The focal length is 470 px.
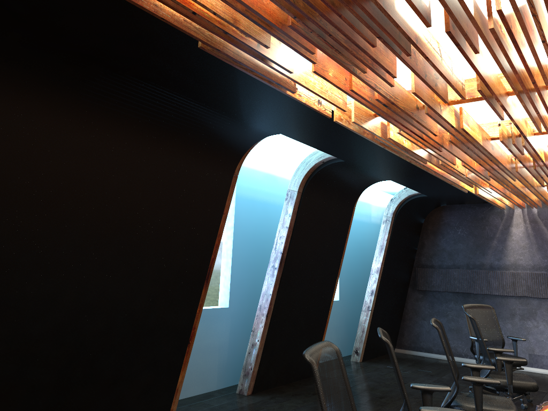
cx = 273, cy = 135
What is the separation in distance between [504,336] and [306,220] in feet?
16.9

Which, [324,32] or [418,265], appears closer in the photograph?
[324,32]

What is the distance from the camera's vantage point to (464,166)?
5756 millimetres

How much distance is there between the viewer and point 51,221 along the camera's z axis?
378cm

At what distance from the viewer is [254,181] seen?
7.61 meters

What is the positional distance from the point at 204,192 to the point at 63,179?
1.58 m

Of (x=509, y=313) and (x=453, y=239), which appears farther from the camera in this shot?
(x=453, y=239)

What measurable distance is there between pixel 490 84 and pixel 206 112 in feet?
8.09

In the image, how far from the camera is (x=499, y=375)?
206 inches

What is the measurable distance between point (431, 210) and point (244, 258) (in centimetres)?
489

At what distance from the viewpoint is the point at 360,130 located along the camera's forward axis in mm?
4571

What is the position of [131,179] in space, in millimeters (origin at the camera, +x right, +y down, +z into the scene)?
(-1311, 409, 4314)

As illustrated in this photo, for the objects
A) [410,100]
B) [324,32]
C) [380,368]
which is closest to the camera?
[324,32]

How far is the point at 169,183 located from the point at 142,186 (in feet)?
1.07

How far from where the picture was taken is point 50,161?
3713mm

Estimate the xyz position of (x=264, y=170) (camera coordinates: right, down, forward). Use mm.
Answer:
(-166, 592, 7855)

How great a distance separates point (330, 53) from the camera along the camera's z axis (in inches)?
114

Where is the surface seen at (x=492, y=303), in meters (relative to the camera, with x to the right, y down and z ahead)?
(4.24, 3.26, 9.11)

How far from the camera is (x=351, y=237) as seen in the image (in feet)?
33.0

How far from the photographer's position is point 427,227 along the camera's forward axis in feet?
33.4

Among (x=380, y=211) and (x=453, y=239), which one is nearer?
(x=453, y=239)

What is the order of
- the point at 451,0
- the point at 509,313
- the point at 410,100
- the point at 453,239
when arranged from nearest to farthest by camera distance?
the point at 451,0
the point at 410,100
the point at 509,313
the point at 453,239

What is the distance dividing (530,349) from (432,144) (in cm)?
617
